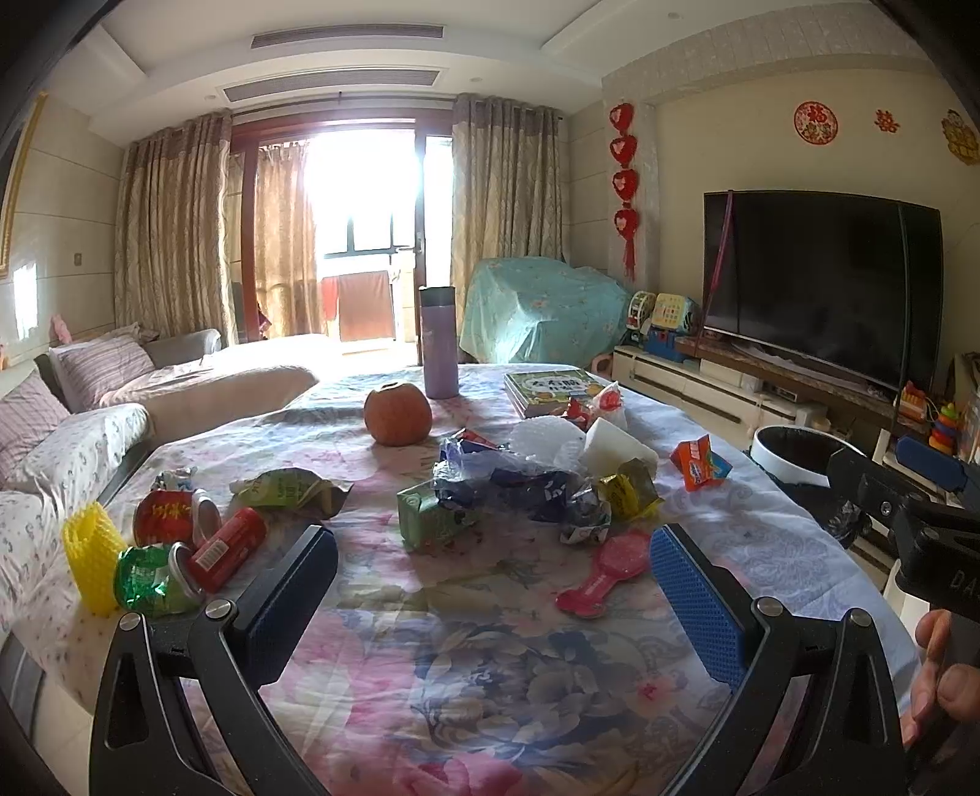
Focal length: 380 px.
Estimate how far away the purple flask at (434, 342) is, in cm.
64.7
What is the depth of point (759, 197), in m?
1.113
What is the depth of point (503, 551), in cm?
29.0
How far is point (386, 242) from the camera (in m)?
3.341
